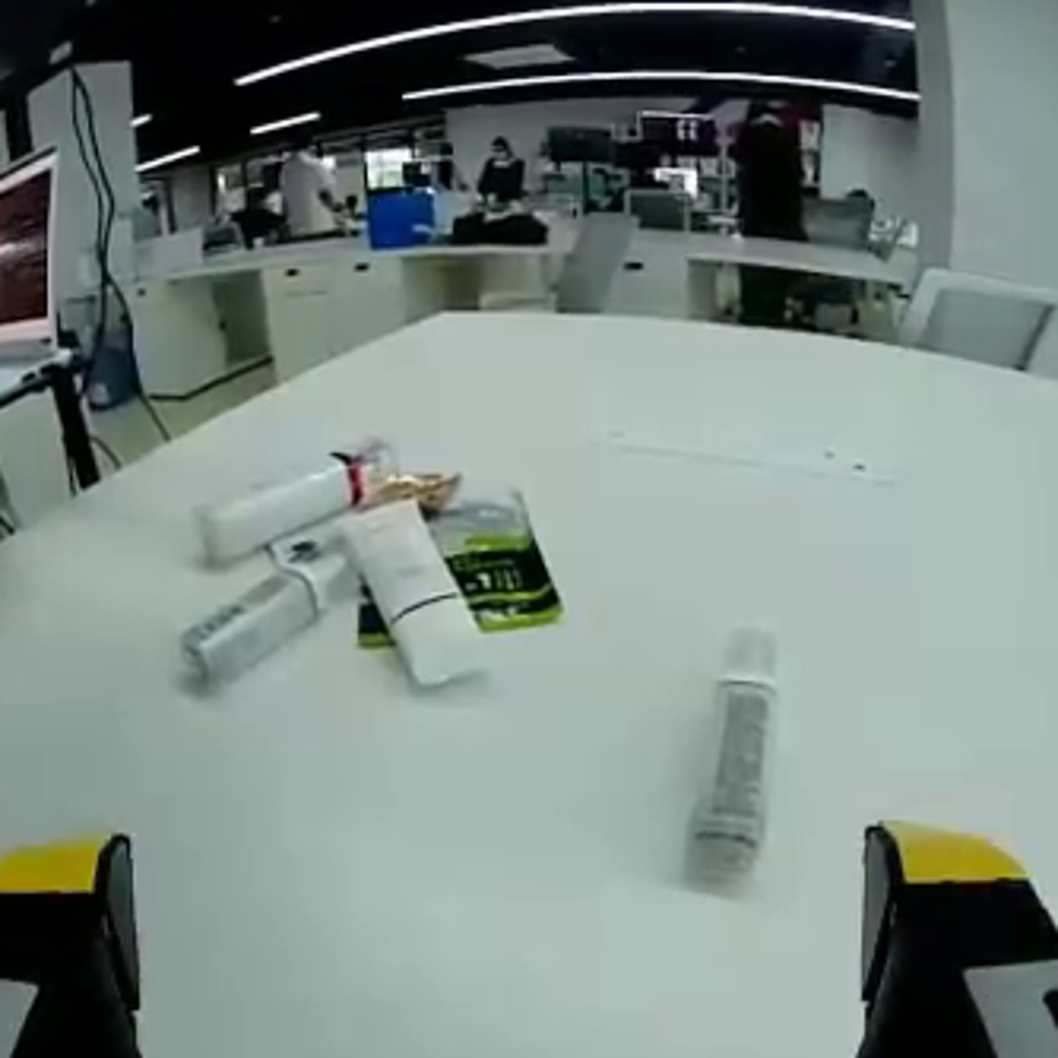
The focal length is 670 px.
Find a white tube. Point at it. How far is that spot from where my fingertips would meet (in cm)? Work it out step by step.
Where the fingertips would meet: at (550, 816), depth ≈ 12.8 cm
White tube: at (416, 590), depth ≈ 36.1 cm
Ahead = object depth - fingertip depth = 36.1 - 12.8 = 23.3 cm
Right of the fingertips ≈ -5.4 cm
Down from the fingertips ≈ -3.0 cm
Distance = √(ahead² + right² + down²) = √(23.3² + (-5.4)² + (-3.0)²) = 24.1 cm
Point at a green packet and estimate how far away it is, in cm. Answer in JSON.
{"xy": [486, 540], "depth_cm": 45.5}
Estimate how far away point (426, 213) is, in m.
2.708
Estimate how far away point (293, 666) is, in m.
0.356
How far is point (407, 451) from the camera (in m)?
0.621
